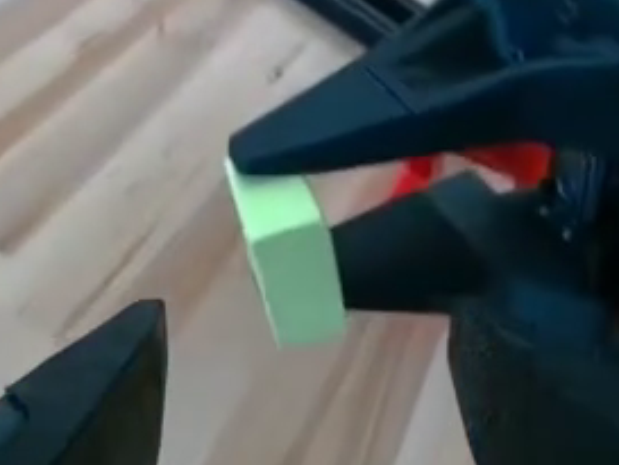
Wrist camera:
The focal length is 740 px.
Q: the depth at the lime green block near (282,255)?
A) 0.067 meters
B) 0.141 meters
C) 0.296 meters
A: B) 0.141 meters
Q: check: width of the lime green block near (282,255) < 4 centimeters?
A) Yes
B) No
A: A) Yes
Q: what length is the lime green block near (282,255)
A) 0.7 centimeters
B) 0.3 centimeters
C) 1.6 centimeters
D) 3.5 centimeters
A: D) 3.5 centimeters
